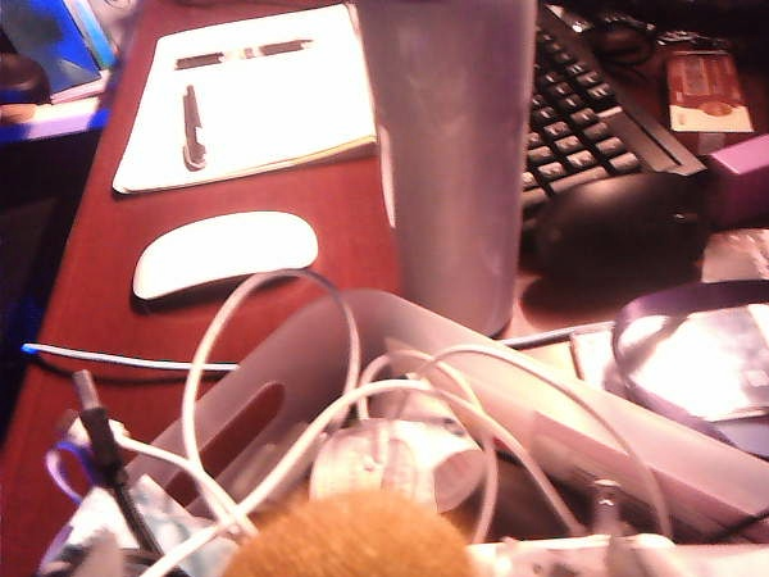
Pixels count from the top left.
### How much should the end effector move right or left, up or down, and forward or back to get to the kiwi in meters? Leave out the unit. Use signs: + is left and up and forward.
(0.008, -0.033, 0.019)

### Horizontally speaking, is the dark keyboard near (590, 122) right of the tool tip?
yes

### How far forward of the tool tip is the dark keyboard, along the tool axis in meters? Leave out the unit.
0.335

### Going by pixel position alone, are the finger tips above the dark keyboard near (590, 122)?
no

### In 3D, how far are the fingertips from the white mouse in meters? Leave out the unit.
0.309

